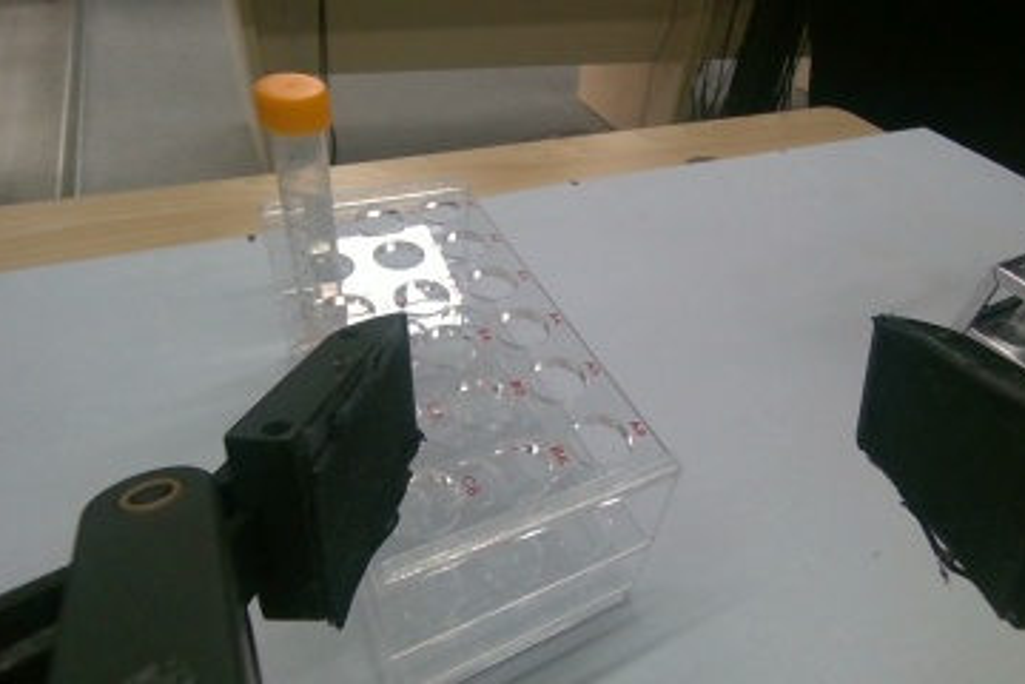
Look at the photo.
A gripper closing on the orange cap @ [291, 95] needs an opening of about 0.020 m.
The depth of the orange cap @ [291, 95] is 0.179 m.
